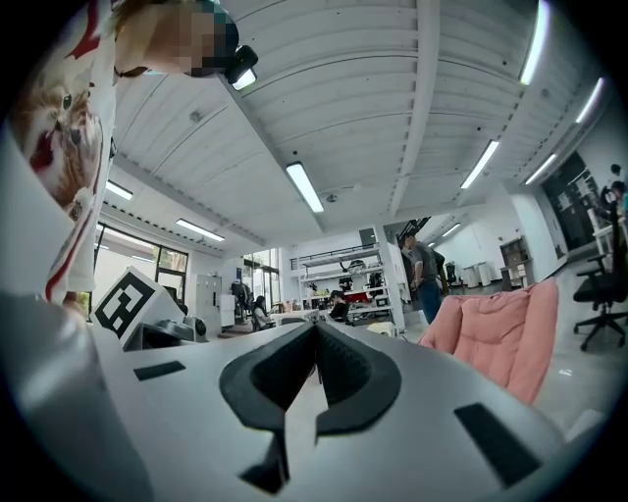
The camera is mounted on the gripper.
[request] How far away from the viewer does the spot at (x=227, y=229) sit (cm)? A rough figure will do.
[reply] It's about 317 cm away.
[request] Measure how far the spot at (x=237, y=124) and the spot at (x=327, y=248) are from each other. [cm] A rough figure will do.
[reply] The distance is about 350 cm.
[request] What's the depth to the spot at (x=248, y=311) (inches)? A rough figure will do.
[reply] About 185 in from the camera.
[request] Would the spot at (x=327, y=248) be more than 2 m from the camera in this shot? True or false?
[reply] True
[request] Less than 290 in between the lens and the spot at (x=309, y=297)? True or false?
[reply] True
